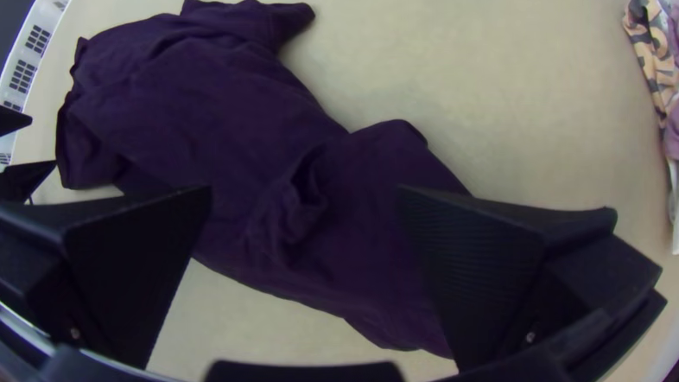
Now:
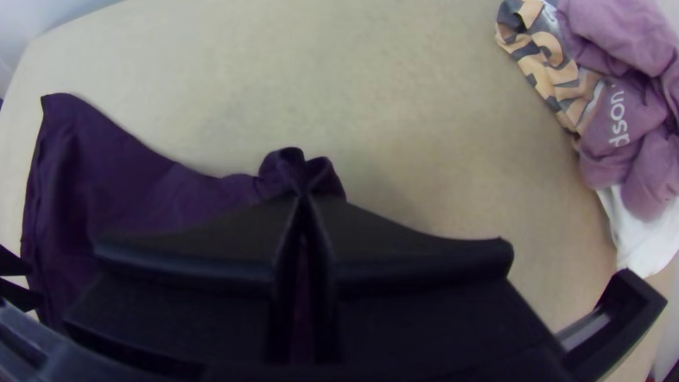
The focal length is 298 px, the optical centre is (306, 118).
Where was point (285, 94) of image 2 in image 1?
[476, 1]
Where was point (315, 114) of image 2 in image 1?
[502, 25]
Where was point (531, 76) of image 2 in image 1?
[642, 58]
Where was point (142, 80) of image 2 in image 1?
out of view
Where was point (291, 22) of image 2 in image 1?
out of view
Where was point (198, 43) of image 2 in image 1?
out of view
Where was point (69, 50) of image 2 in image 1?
out of view
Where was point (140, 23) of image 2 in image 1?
out of view
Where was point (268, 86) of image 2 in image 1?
out of view
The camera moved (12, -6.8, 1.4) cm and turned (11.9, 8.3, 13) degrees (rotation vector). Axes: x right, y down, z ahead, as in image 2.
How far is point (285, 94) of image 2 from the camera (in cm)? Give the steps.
In image 1: (476, 1)
Lens distortion: too large to triangulate
Estimated depth ≈ 26.0 cm
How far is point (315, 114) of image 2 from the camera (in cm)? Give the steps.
In image 1: (502, 25)
Lens distortion: too large to triangulate
Estimated depth ≈ 24.6 cm
